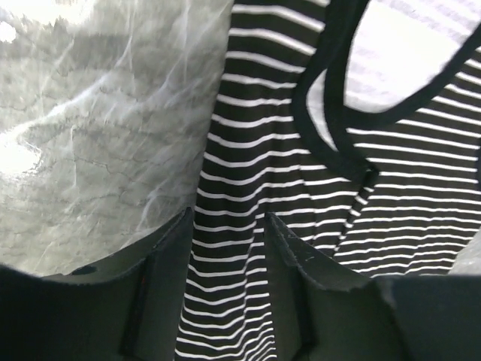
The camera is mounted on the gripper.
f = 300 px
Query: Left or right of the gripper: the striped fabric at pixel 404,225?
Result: Right.
